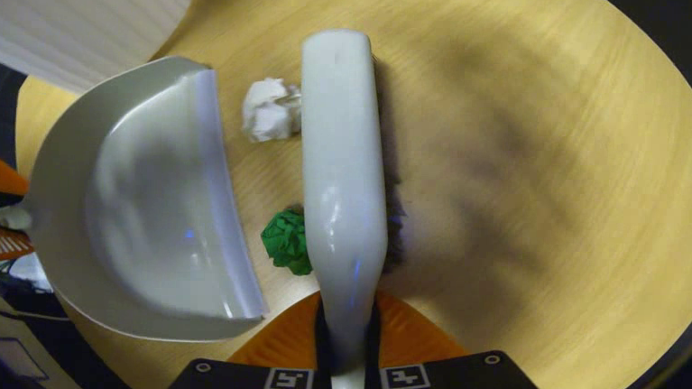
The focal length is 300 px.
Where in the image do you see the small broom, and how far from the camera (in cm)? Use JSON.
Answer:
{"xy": [342, 150], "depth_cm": 10.5}

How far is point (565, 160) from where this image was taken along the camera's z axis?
14.8 centimetres

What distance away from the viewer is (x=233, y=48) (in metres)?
0.170

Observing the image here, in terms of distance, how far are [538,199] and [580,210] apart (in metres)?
0.040

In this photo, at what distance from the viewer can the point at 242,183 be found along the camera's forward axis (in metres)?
0.173

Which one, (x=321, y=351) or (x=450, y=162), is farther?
(x=450, y=162)

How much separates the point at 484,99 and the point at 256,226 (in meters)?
0.167

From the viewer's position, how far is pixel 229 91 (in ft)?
0.562

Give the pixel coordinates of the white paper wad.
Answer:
[269, 110]

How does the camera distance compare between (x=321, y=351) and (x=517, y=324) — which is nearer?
(x=321, y=351)

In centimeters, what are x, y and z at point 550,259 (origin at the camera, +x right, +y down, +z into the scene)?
(13.4, 5.2, 15.1)

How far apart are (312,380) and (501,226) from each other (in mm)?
139

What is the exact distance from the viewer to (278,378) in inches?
2.70

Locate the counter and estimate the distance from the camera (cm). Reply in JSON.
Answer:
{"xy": [551, 132], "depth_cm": 14.9}

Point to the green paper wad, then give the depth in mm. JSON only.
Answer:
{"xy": [286, 241], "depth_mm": 153}

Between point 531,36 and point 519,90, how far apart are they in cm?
5.7

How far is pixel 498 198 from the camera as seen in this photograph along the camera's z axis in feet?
0.511

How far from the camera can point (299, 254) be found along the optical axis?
0.505 ft

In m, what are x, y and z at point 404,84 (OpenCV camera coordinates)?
(0.036, -0.074, 0.160)

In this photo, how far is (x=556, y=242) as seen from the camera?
0.150 metres
